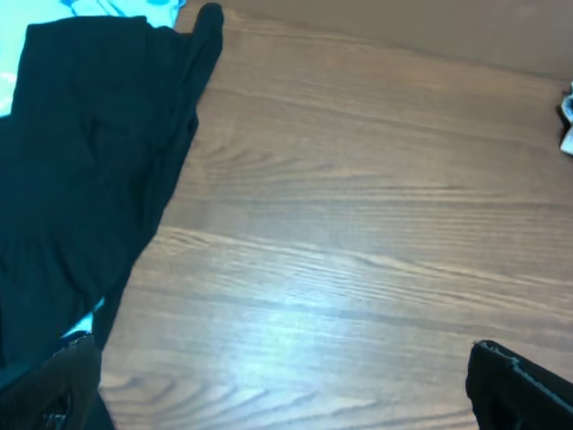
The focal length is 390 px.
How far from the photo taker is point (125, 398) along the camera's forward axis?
370 mm

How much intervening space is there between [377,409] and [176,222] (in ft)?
0.99

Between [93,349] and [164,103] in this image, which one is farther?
[164,103]

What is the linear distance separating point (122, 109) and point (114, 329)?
0.25 meters

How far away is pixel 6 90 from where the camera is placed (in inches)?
18.50

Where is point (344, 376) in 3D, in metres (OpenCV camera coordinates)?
(0.062, 0.173, 0.413)

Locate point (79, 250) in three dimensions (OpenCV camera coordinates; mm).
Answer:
(-208, 35, 387)

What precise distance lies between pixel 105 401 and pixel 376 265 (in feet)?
1.06

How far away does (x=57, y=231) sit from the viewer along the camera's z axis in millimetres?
387

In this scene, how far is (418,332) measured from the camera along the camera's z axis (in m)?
0.45

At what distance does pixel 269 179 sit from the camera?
0.49m

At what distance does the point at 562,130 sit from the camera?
2.065ft

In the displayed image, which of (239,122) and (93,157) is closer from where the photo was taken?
(93,157)

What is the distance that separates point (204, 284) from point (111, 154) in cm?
17.9

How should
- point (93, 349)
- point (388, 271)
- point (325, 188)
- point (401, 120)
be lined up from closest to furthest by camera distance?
point (93, 349) → point (388, 271) → point (325, 188) → point (401, 120)

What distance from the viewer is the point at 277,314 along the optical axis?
42.8 centimetres

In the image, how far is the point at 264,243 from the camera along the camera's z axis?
459mm
